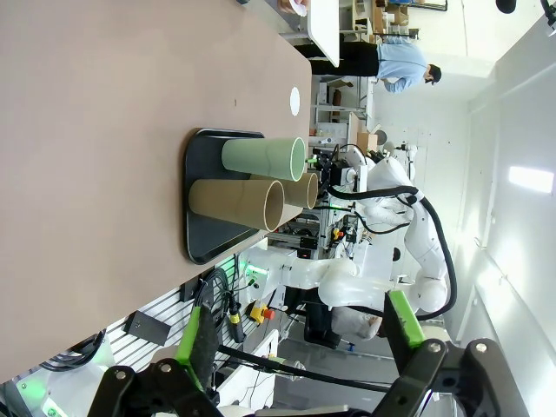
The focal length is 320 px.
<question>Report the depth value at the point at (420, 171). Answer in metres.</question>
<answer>4.64 metres</answer>
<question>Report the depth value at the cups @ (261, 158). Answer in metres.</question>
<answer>0.60 metres</answer>
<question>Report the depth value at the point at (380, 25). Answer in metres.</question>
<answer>3.50 metres</answer>
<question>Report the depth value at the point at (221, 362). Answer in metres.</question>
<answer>1.05 metres</answer>
